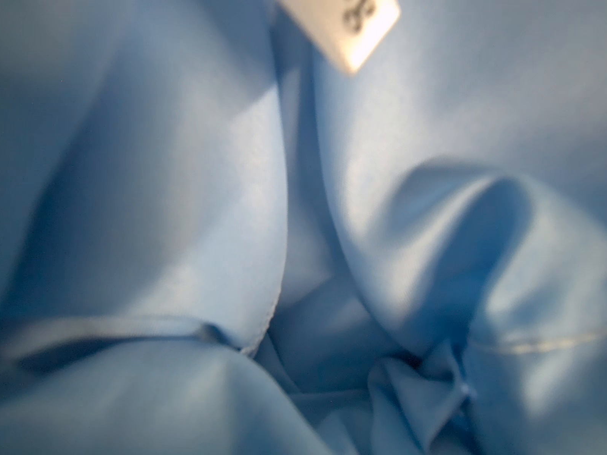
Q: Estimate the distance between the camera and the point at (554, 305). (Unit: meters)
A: 0.058 metres
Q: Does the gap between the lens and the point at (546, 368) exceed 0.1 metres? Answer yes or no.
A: no
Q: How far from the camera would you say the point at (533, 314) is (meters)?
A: 0.058 metres
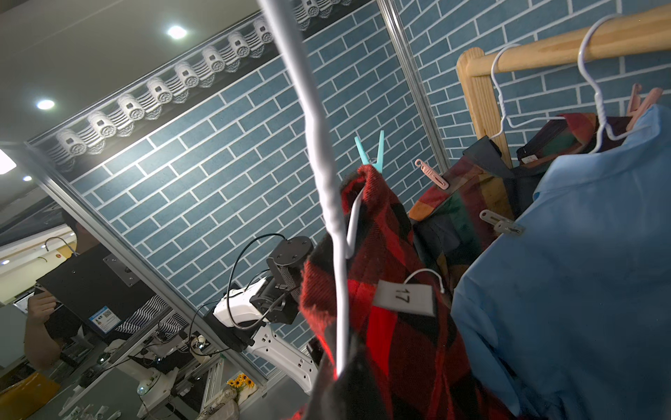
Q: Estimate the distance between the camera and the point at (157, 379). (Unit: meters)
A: 1.097 metres
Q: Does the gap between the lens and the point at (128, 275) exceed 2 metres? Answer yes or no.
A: no
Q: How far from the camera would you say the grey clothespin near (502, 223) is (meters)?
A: 0.273 metres
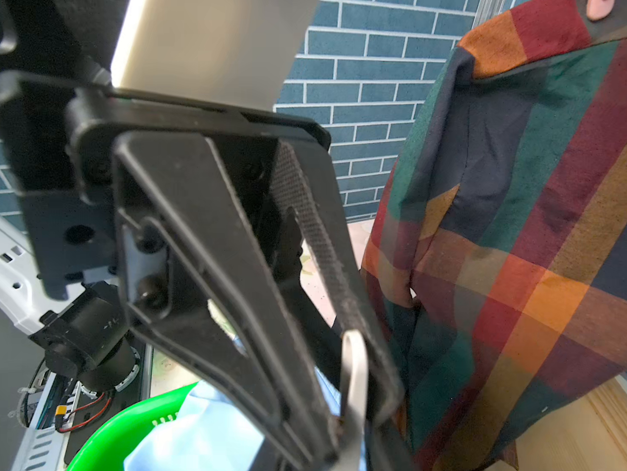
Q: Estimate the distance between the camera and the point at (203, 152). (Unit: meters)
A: 0.075 metres
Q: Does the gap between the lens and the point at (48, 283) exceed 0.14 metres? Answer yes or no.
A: no
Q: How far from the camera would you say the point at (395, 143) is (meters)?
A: 0.708 metres
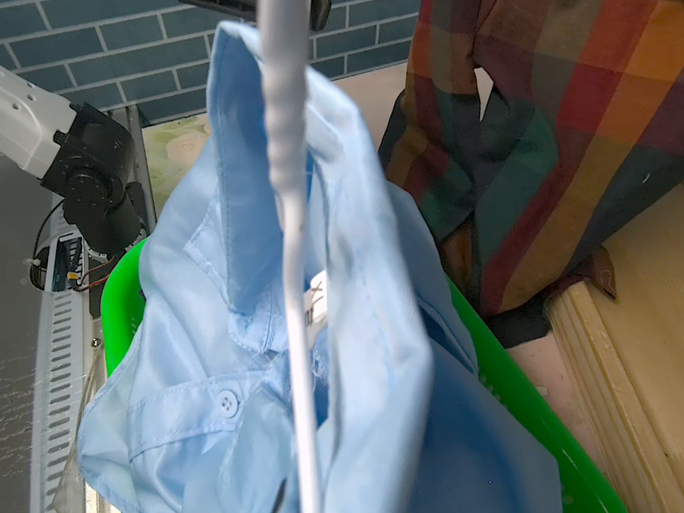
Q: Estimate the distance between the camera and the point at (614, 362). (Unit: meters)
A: 0.364 metres
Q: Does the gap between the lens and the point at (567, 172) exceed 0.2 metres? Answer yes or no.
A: yes
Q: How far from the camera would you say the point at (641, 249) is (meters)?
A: 0.503 metres
